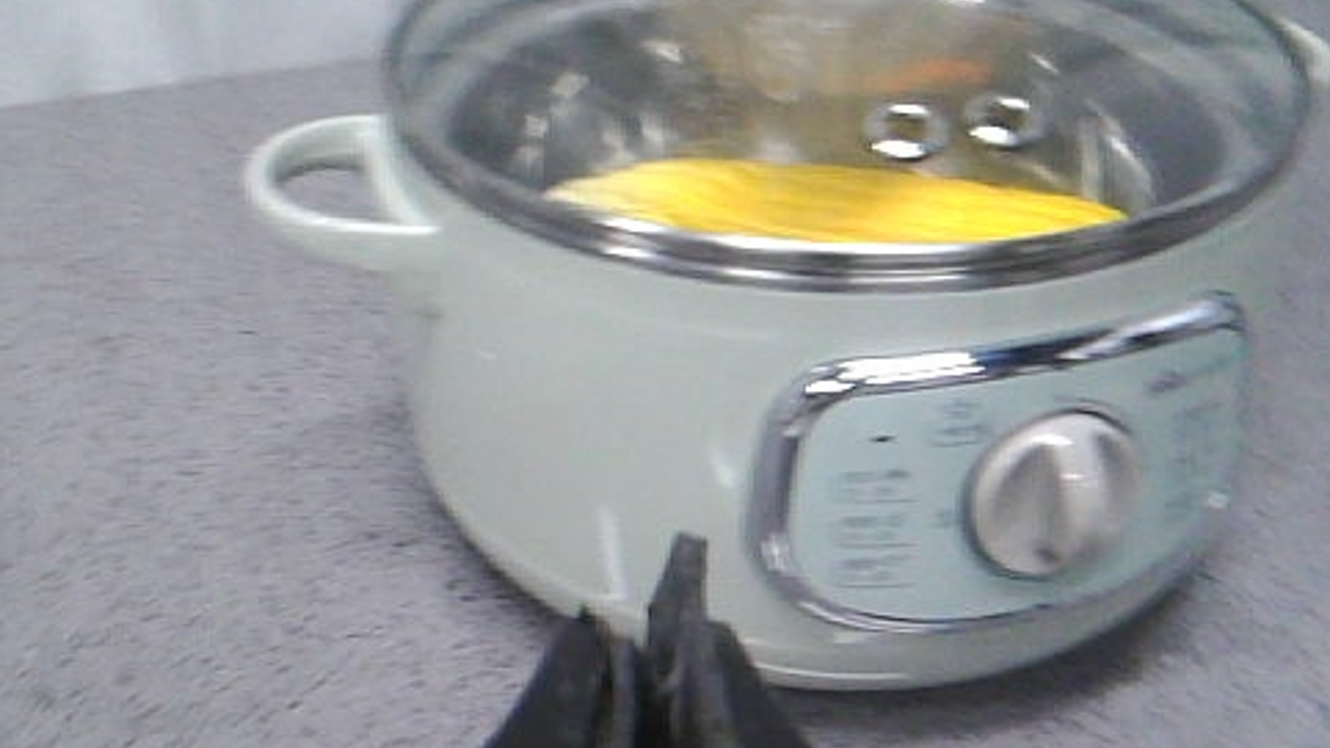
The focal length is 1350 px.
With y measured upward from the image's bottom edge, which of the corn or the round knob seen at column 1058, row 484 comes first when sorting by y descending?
the corn
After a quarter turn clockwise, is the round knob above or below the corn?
below
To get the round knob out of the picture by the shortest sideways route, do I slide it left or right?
right
